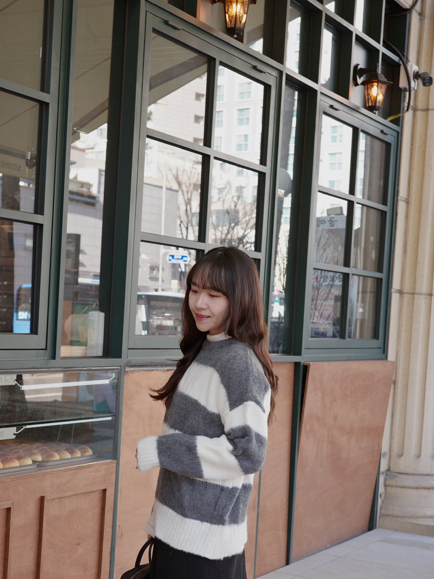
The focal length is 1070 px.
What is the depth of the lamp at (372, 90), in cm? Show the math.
Edges: (375, 67), (375, 111)
Real size ≈ 26.5 cm
Apparent size = 111 - 67 = 44 px
Depth = focal length · real size / apparent size = 1070 · 26.5 / 44 = 644.4 cm
